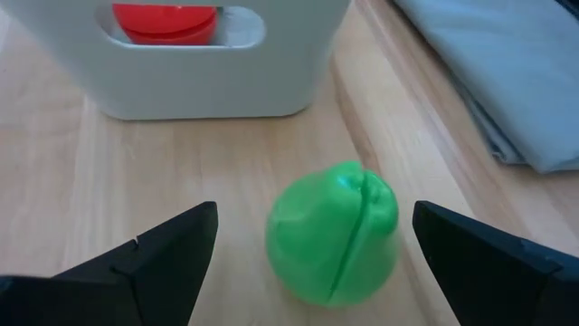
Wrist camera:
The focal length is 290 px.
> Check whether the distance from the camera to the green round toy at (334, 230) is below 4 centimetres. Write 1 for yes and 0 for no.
0
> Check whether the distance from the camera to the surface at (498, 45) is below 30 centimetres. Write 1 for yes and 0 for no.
1
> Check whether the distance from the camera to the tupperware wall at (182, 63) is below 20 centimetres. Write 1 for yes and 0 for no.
1
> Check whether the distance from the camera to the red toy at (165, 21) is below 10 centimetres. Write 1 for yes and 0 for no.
0
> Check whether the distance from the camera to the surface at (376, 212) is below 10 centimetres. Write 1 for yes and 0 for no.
1
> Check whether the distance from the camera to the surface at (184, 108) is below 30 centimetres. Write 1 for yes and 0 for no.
1
